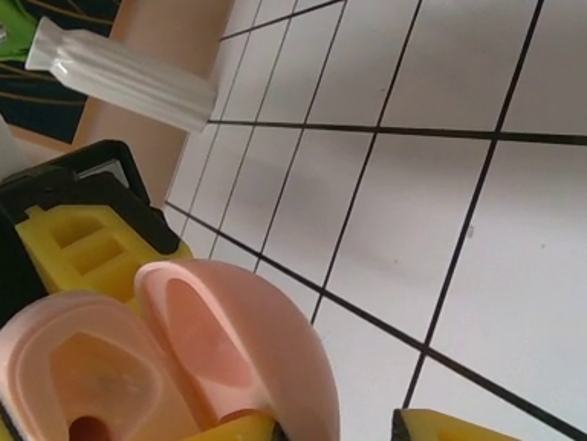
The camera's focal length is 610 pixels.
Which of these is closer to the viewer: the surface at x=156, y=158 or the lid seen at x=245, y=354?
The lid seen at x=245, y=354 is closer to the camera.
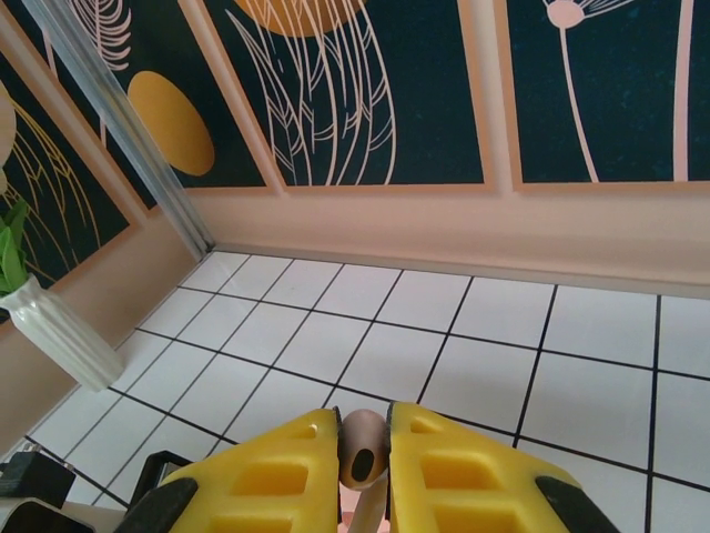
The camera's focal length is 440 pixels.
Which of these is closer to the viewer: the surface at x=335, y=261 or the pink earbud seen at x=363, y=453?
The pink earbud seen at x=363, y=453 is closer to the camera.
